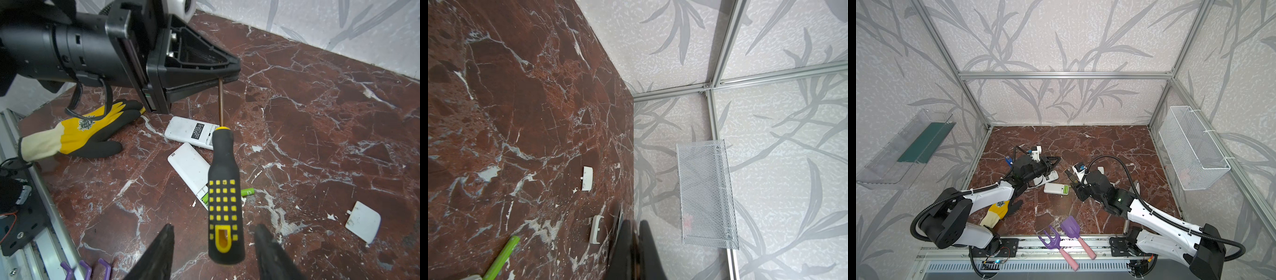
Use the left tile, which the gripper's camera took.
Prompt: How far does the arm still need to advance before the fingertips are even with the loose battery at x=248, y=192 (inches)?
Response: ~5.7 in.

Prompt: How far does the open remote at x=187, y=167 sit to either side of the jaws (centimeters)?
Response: Left by 4.3 cm.

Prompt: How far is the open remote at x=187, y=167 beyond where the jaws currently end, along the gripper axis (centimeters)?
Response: ~18.5 cm.

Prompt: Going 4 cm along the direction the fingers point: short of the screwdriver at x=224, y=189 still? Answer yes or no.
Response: No.

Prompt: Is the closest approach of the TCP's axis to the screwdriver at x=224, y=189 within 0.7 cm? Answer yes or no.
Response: No.

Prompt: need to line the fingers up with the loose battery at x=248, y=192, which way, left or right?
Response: Right.

